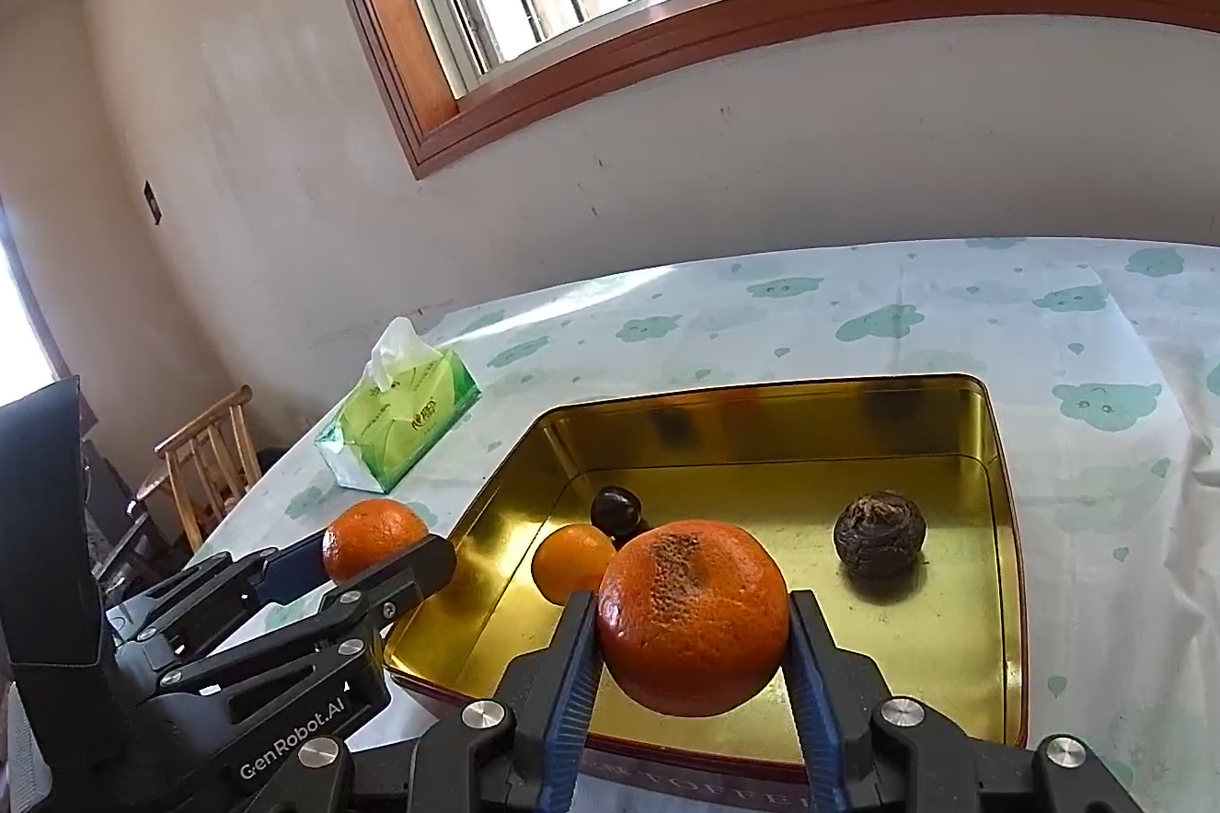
Operator: If this image were mirrored top-to-bottom, would the small dark round fruit @ 880,532 then be to the right or left of the smaller orange fruit @ 574,556?
Robot: Right.
Operator: Does moving the small dark round fruit @ 880,532 a short way to the right in the image take it farther from the smaller orange fruit @ 574,556?
Robot: Yes.
